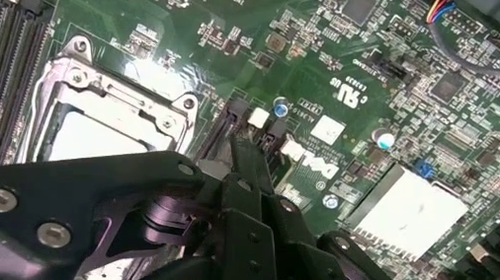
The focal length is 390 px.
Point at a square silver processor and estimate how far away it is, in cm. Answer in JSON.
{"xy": [407, 213], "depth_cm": 20.5}
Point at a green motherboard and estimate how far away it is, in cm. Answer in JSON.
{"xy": [276, 28], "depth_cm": 17.3}
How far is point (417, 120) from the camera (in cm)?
19.1
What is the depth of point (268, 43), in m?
0.18
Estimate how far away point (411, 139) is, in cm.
19.6
